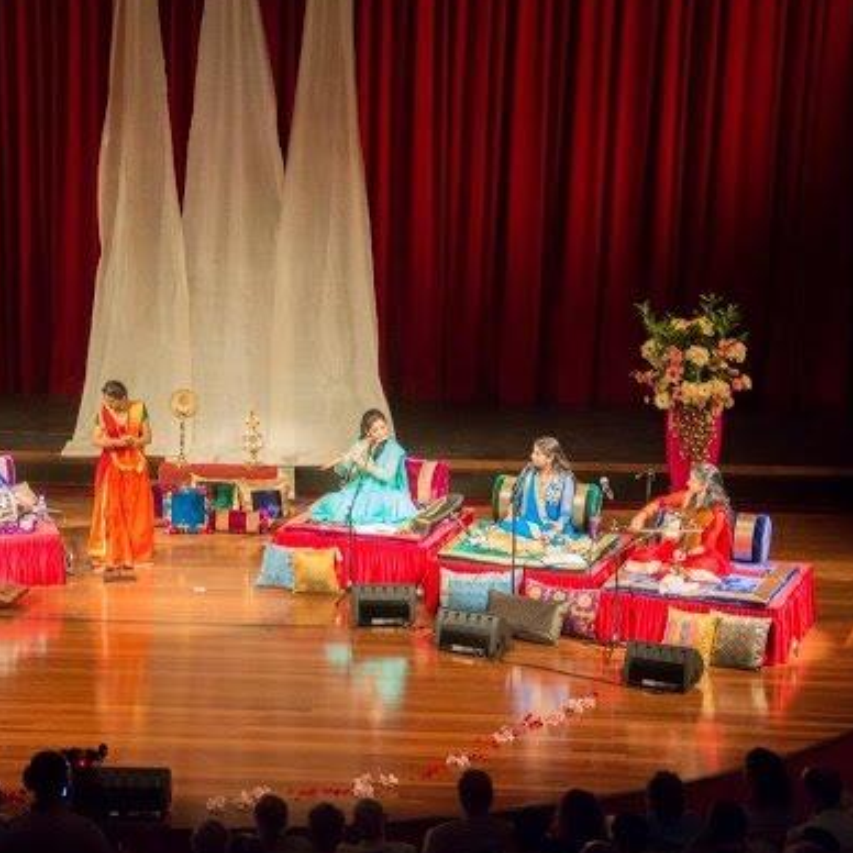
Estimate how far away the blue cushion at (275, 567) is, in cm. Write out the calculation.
Endpoints: (273, 543), (273, 588)
Actual span: about 25.6 cm
Apparent span = 588 - 543 = 45 px
Focal length: about 2100 px
Depth = focal length * actual span / apparent span = 2100 * 25.6 / 45 = 1194.7 cm
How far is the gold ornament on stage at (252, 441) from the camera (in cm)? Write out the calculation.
Endpoints: (252, 411), (252, 465)
Actual span: about 34.5 cm
Apparent span = 465 - 411 = 54 px
Depth = focal length * actual span / apparent span = 2100 * 34.5 / 54 = 1341.7 cm
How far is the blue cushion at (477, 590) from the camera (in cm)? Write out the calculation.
Endpoints: (440, 587), (513, 589)
Actual span: about 38.6 cm
Apparent span = sqrt((513 - 440)^2 + (589 - 587)^2) = 73 px
Depth = focal length * actual span / apparent span = 2100 * 38.6 / 73 = 1110.4 cm
